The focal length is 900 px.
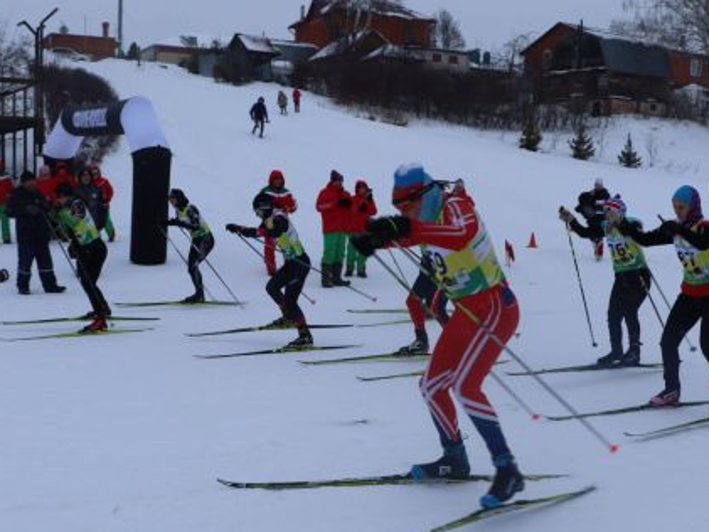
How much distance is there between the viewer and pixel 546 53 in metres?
46.8

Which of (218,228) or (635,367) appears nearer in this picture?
(635,367)

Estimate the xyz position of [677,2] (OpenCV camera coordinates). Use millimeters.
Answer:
(14286, -11689, 38812)

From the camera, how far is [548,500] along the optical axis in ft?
14.7

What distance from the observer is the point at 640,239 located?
5925 mm

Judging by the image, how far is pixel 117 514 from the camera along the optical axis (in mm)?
4509

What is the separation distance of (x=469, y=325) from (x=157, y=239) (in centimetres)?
1018

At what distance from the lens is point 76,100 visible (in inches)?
1198

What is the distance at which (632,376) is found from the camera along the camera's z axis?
7659mm

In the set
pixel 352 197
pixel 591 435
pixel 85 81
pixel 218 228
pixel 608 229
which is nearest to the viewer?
pixel 591 435

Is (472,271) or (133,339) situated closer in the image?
(472,271)

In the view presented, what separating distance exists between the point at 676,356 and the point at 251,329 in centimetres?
472

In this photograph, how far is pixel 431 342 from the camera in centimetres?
939

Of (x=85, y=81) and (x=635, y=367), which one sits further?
(x=85, y=81)

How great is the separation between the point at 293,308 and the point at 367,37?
123 feet

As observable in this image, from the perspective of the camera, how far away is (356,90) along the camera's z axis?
131 feet

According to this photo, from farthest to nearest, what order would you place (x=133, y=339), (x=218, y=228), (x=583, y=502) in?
(x=218, y=228) > (x=133, y=339) > (x=583, y=502)

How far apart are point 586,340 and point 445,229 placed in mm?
5447

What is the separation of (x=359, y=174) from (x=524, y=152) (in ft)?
26.9

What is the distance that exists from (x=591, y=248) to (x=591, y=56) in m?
29.2

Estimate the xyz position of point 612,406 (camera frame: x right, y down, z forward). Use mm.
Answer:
(1931, 1057, 6594)

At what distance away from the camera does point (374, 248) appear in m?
4.55

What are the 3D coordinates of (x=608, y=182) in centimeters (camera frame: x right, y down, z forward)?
(700, -231, 2430)
